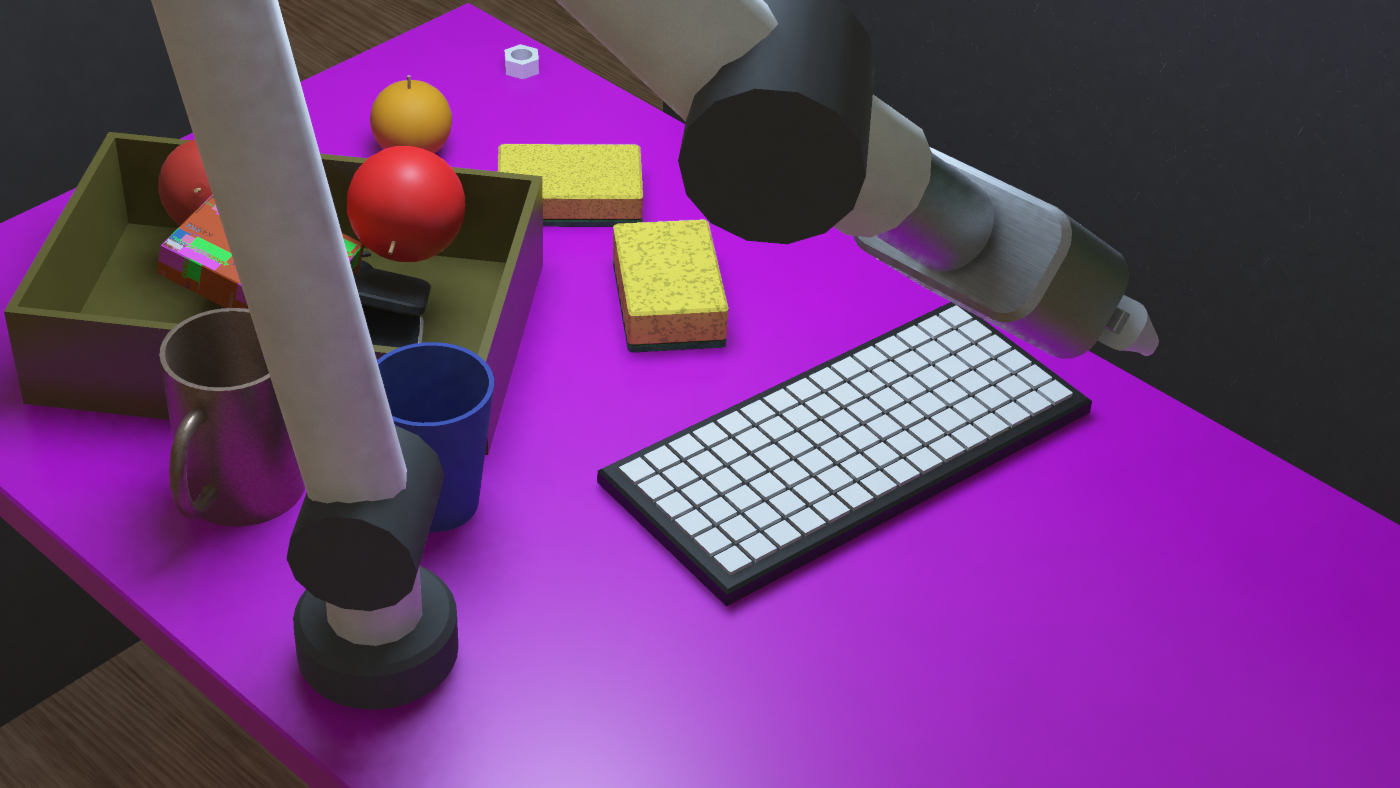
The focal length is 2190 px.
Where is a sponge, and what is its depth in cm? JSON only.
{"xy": [669, 286], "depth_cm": 145.9}
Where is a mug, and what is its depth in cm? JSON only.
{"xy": [226, 425], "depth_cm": 126.6}
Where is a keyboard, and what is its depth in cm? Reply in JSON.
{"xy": [840, 449], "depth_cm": 136.7}
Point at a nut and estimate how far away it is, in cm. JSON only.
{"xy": [521, 61], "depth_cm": 170.0}
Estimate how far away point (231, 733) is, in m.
2.28
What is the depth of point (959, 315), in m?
1.48
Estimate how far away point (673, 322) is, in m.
1.44
